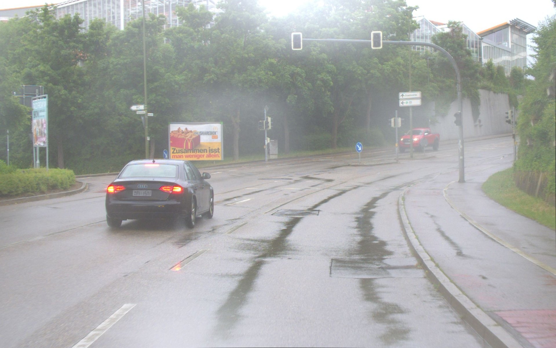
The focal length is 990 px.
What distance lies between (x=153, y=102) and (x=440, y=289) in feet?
152

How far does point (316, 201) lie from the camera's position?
2972cm

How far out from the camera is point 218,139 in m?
69.3

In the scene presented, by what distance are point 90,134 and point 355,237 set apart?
5273cm

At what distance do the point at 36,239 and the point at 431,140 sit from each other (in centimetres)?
5493

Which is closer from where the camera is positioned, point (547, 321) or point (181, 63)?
point (547, 321)

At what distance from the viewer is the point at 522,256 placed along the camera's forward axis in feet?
46.0

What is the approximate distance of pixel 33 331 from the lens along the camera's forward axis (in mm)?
8545

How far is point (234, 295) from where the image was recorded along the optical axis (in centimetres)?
1094

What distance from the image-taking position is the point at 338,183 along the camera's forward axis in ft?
135

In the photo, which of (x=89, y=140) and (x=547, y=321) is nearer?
(x=547, y=321)

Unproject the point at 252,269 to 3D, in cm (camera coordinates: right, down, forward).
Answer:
(-33, 135, 1354)

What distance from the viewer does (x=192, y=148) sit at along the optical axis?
68940 mm

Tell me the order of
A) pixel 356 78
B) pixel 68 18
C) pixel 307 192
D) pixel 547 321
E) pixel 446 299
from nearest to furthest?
pixel 547 321
pixel 446 299
pixel 307 192
pixel 68 18
pixel 356 78

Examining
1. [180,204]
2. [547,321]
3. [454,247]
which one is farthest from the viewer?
[180,204]

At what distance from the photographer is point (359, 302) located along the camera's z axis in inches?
416

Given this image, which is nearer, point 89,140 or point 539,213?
point 539,213

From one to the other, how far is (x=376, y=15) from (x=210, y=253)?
65.3m

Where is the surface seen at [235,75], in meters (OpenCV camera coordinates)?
(-2.83, -6.53, 68.65)

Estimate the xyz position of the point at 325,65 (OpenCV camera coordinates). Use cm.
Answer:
(364, -773, 7354)

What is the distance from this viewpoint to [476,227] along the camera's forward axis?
62.0 ft

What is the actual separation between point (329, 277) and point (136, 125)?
6023cm

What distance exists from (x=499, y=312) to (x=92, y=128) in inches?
2596
